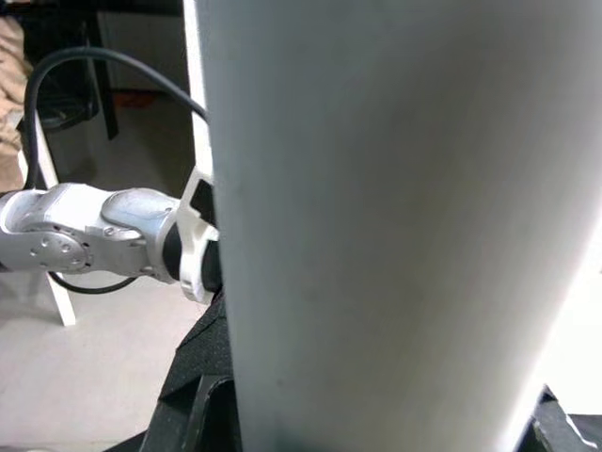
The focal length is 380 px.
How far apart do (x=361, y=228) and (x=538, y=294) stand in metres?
0.03

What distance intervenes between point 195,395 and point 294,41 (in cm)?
5.8

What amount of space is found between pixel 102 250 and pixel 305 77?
26.4cm

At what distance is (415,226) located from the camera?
0.05 meters

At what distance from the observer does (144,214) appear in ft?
0.85

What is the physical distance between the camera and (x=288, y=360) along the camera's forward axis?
0.06 metres

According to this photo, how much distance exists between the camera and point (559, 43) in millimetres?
46

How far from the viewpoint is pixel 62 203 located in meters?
0.27

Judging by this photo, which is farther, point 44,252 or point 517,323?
point 44,252

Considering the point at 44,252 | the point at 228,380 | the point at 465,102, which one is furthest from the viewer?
the point at 44,252

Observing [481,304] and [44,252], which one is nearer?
[481,304]

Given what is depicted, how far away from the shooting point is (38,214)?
0.27 metres

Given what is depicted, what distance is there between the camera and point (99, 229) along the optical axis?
26.5 centimetres

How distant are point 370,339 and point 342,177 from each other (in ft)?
0.07

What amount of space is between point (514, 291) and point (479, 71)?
0.03 m

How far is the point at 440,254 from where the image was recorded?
4.9cm

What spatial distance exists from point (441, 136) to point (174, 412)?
60mm

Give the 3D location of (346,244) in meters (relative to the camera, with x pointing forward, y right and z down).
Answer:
(0.049, 0.006, 0.003)

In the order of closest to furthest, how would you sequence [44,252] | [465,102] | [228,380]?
1. [465,102]
2. [228,380]
3. [44,252]

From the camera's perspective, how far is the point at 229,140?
0.05 meters

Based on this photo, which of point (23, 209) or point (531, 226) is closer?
point (531, 226)

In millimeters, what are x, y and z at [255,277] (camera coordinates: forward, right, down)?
(56, -7, 8)

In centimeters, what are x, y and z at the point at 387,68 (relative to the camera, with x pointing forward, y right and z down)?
(4.6, 1.0, -1.9)
